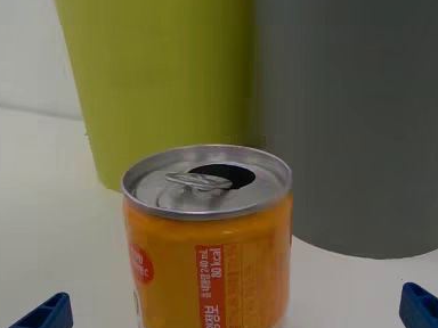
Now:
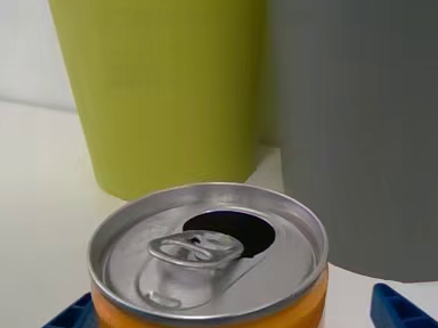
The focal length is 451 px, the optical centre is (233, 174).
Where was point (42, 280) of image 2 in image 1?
[53, 260]
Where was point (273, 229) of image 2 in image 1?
[253, 174]
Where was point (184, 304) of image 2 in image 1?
[192, 209]
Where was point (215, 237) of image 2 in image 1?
[211, 177]
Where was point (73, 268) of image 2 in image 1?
[80, 249]
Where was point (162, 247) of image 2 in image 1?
[174, 183]
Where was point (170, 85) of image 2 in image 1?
[167, 88]
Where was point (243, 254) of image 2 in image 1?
[232, 187]
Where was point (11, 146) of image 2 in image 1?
[16, 148]
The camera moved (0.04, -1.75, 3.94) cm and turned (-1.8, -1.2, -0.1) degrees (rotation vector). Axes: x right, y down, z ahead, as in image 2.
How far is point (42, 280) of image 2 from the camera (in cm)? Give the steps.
Same point in image 1: (53, 260)
Lens distortion: small
With the camera's turn undone = (53, 260) rotated by (1.8, 1.2, 0.1) degrees = (65, 244)
Shift in y = 244 - 280 = -36 px
Pixels from centre = 244 - 174 = 70 px
Depth = (focal length * move down - pixels from centre * move ahead) / shift = (451 * (-1.75) - 70 * 3.94) / (-36) = (-789.25 - 275.8) / (-36) = -1065.05 / (-36) = 29.6 cm
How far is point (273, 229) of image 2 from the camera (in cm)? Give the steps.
Same point in image 1: (253, 174)
Lens distortion: small
With the camera's turn undone = (253, 174) rotated by (1.8, 1.2, 0.1) degrees = (262, 160)
Shift in y = 160 - 229 = -69 px
Pixels from centre = 160 - 174 = -14 px
Depth = (focal length * move down - pixels from centre * move ahead) / shift = (451 * (-1.75) - (-14) * 3.94) / (-69) = (-789.25 - (-55.16)) / (-69) = -734.09 / (-69) = 10.6 cm
